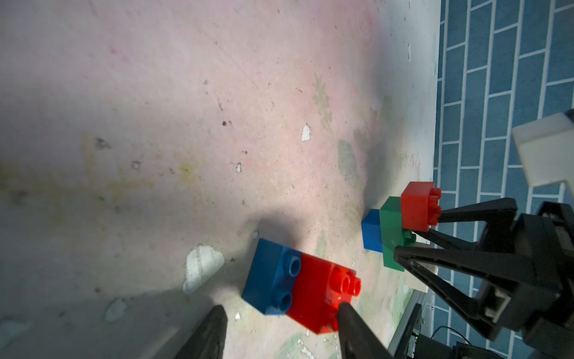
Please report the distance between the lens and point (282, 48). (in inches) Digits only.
4.3
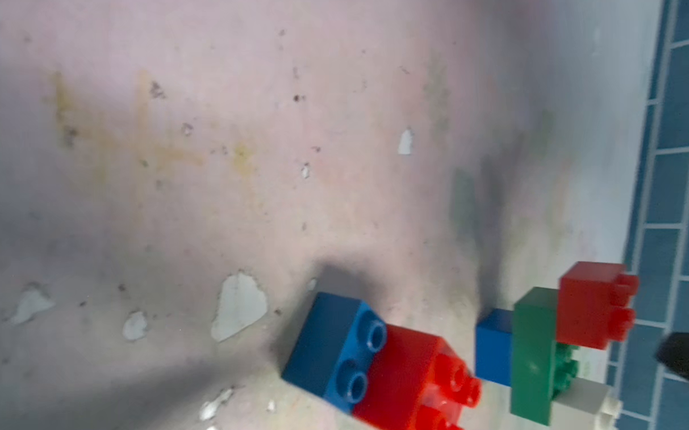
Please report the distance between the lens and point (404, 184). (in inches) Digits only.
6.5
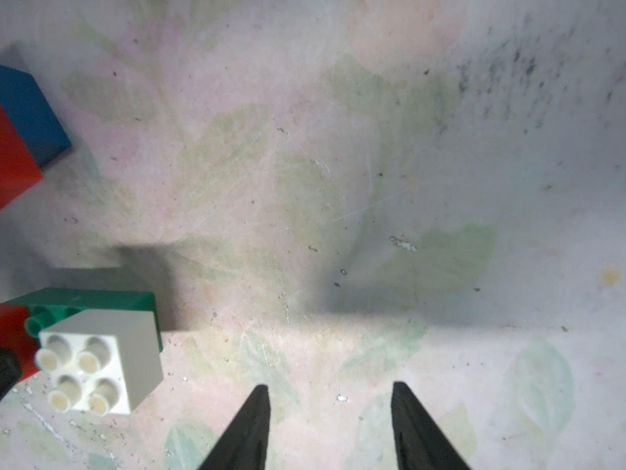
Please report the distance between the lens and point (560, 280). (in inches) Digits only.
4.0
